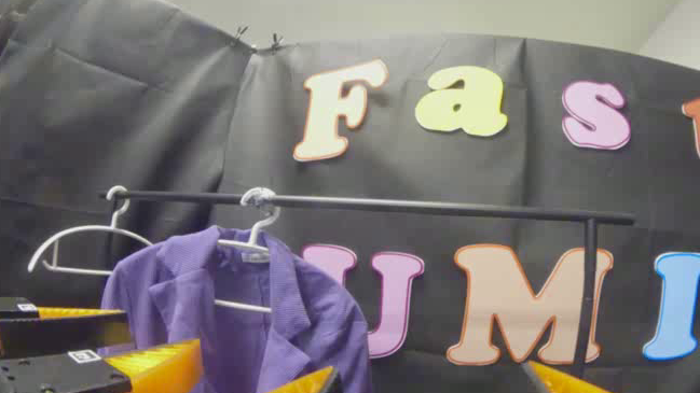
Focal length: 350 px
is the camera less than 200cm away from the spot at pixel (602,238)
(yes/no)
yes
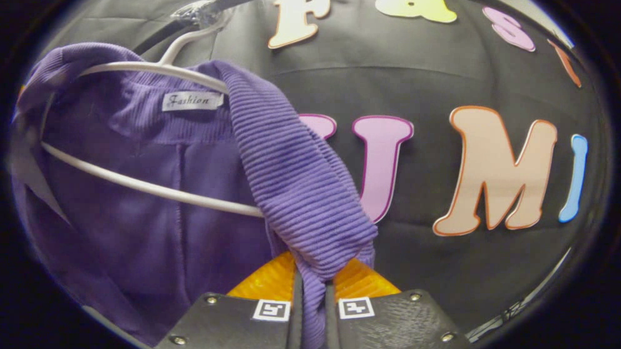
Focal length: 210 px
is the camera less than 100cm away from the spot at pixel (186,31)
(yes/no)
yes
